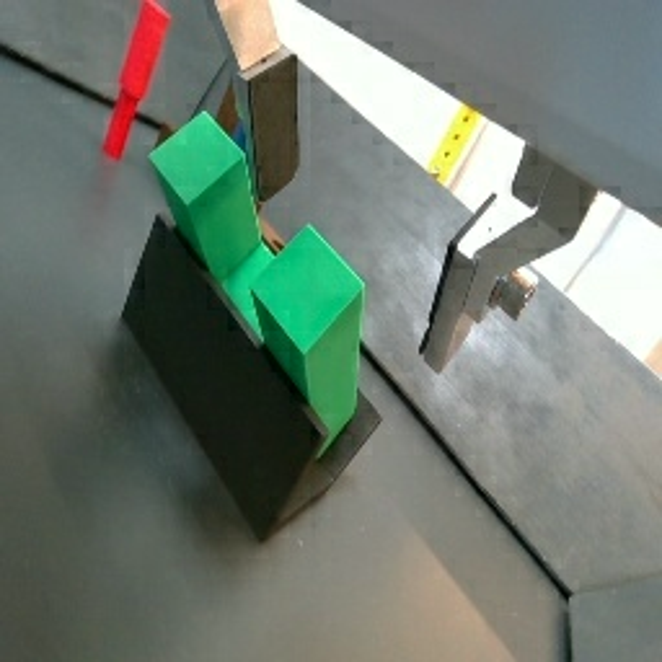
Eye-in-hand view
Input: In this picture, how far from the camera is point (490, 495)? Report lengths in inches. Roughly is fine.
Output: I'd say 14 in.
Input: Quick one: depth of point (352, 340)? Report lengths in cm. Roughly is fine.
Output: I'd say 16 cm.
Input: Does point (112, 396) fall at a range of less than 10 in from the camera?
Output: yep
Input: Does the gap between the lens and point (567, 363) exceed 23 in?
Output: nope
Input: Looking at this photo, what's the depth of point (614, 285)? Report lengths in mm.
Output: Roughly 881 mm.
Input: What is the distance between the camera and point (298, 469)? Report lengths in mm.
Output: Close to 162 mm.
